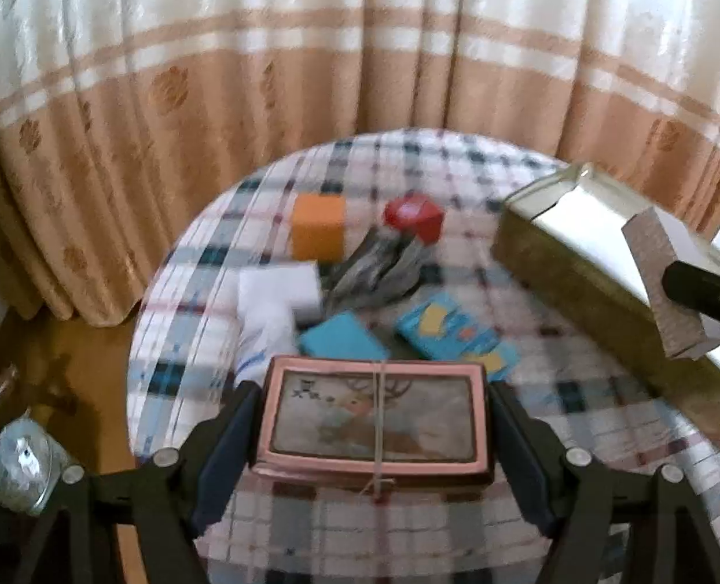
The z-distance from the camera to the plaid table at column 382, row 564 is 12 centimetres.
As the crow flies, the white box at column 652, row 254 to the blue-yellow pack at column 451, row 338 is 12 centimetres.
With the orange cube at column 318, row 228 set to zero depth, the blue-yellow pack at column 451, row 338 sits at -6 centimetres.
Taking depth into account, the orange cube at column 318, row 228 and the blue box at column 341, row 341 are 10 centimetres apart.
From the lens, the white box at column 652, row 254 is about 13 centimetres away.
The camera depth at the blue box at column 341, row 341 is 18 centimetres.
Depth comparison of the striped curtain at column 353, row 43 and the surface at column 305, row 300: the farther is the striped curtain at column 353, row 43.
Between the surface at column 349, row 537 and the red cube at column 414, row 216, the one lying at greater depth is the red cube at column 414, row 216.
